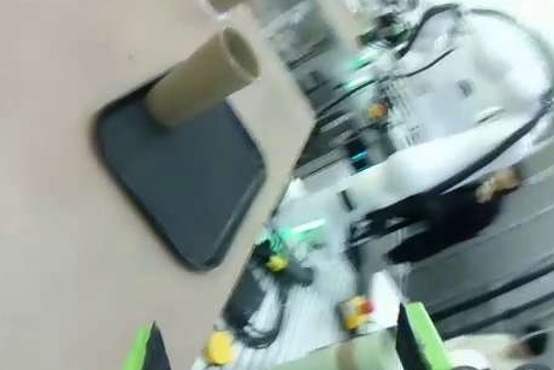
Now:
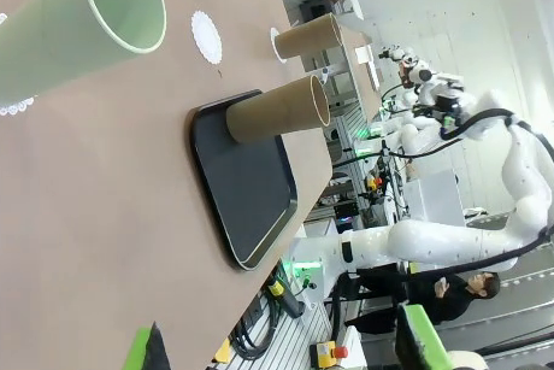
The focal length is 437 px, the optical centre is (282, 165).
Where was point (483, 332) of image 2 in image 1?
[525, 235]
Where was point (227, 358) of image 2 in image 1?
[230, 357]
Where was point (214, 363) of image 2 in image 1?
[217, 367]
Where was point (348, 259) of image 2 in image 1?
[351, 208]
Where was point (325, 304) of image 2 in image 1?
[346, 256]
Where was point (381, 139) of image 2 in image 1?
[372, 64]
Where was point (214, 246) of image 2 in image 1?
[161, 255]
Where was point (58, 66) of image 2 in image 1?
out of view
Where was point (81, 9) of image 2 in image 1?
out of view
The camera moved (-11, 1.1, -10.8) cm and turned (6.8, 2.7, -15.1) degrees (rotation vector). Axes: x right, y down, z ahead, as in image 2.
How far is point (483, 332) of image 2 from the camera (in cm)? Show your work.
In image 1: (525, 235)
Lens distortion: too large to triangulate
Depth ≈ 330.1 cm
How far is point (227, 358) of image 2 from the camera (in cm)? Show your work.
In image 1: (230, 357)
Lens distortion: too large to triangulate
Depth ≈ 78.6 cm
